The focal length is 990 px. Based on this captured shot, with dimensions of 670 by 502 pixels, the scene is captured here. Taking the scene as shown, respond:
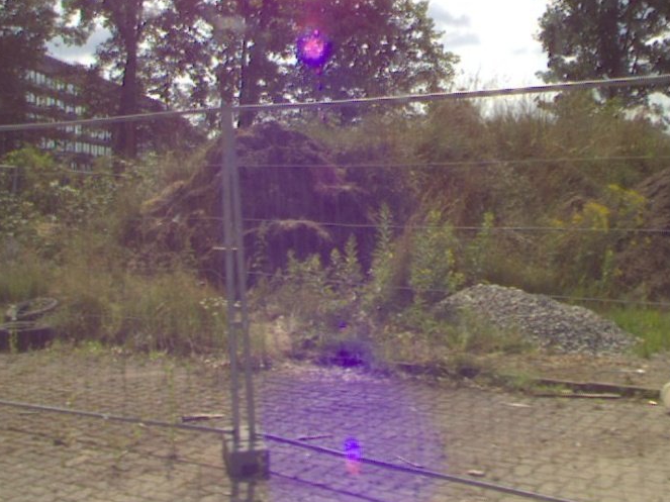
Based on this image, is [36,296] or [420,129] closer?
[36,296]

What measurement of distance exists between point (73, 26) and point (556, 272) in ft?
191

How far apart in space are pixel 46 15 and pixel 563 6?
103ft

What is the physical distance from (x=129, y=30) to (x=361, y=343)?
4942 cm

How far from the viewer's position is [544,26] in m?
54.3

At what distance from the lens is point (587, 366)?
26.9ft

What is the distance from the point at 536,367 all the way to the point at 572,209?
6.38 metres

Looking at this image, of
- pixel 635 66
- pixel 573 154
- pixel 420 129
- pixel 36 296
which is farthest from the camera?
pixel 635 66

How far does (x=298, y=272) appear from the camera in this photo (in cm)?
1064

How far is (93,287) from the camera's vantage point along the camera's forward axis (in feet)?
34.0

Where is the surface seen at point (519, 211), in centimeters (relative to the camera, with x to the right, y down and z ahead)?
(257, -54, 1386)

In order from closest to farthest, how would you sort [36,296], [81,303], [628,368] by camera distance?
[628,368], [81,303], [36,296]

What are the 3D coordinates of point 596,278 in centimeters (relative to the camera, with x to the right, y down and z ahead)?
(347, 33, 1327)

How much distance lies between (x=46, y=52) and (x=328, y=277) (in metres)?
53.1

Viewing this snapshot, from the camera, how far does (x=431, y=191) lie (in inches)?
519

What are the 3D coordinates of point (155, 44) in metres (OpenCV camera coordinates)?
(-10.81, -11.89, 58.68)

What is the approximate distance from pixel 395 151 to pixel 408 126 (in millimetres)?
1624

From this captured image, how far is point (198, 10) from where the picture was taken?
175ft

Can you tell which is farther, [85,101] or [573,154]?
[85,101]

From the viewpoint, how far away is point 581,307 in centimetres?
1188

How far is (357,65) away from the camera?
51316 millimetres

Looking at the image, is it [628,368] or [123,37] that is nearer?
[628,368]

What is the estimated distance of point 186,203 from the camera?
13128 mm
